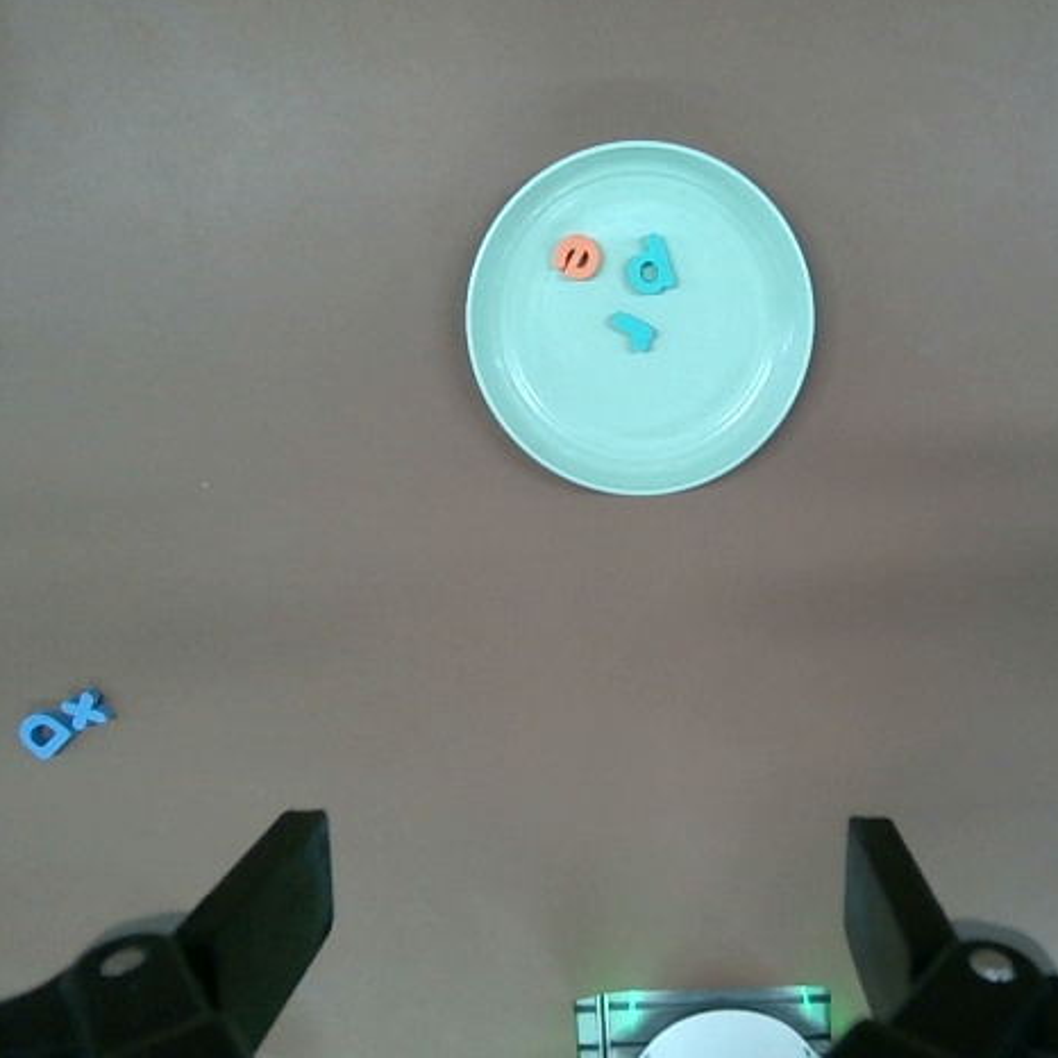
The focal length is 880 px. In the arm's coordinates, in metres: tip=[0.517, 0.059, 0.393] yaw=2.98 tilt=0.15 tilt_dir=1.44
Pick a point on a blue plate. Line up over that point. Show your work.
Blue plate: pixel (620, 416)
Where the gripper would land: (627, 450)
Offset right in the picture ≈ -0.003 m
Offset up in the picture ≈ 0.021 m
Picture right, in the arm's axes = (cos(yaw), sin(yaw)) = (cos(2.98), sin(2.98)) = (-0.987, 0.161)
Picture up, in the arm's axes = (-sin(yaw), cos(yaw)) = (-0.161, -0.987)
Move = offset right × picture right + offset up × picture up = -0.003 × (-0.987, 0.161) + 0.021 × (-0.161, -0.987) = (0.000, -0.021) m
Target = tip + move = (0.517, 0.059) + (0.000, -0.021) = (0.517, 0.038) m
Distance to move = √(0.000² + (-0.021)²) = 0.021 m
Lined up to begin with (within 0.02 m)? 0.021 ≥ 0.02, so no
